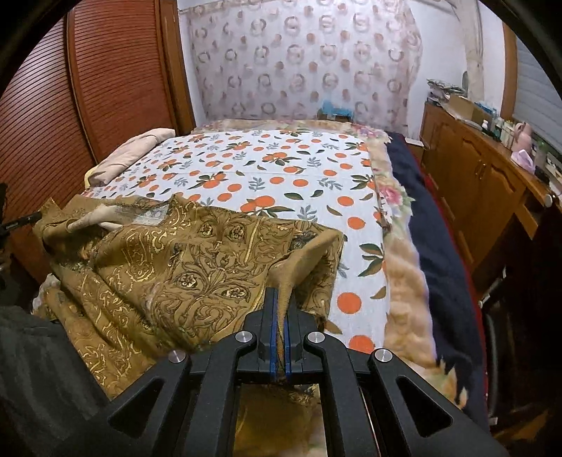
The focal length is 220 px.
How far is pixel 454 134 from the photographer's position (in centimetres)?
107.3

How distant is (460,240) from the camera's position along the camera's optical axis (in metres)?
1.080

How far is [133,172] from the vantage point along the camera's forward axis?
0.363m

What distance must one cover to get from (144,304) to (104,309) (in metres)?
0.049

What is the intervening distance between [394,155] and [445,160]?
0.802 meters

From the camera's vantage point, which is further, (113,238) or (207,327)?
(113,238)

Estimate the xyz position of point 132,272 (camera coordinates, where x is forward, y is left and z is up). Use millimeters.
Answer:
(159, 131, -29)

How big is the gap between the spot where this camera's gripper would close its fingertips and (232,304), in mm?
33

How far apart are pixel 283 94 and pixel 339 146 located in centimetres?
188.5

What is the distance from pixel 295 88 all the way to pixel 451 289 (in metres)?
2.053

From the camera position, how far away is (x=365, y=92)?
5.148ft

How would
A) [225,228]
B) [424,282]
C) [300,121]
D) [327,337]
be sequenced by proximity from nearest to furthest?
1. [327,337]
2. [225,228]
3. [424,282]
4. [300,121]

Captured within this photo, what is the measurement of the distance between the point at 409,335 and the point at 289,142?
0.433 m

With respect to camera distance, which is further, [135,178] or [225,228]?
[135,178]

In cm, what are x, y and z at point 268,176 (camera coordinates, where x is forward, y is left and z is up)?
(28.8, 1.8, 8.6)

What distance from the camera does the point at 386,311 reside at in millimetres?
145

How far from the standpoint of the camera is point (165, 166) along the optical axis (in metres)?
0.355

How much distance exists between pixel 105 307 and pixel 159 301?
6.4 cm

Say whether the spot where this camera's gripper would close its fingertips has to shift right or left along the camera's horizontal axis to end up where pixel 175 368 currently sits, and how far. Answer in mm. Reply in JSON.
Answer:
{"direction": "left", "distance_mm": 36}

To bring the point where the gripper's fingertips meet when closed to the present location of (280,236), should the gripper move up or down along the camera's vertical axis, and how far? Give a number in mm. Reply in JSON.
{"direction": "up", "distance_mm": 40}

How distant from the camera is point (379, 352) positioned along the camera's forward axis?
0.214 ft

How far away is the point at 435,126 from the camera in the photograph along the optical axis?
134.7cm

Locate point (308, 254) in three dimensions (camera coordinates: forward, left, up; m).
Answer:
(0.132, -0.017, -0.009)

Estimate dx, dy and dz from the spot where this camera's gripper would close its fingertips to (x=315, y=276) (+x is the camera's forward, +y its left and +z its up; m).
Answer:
(0.017, -0.022, 0.012)

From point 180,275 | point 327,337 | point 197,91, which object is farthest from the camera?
point 197,91

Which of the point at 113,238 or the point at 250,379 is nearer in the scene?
the point at 250,379

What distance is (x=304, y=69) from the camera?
1.557 metres
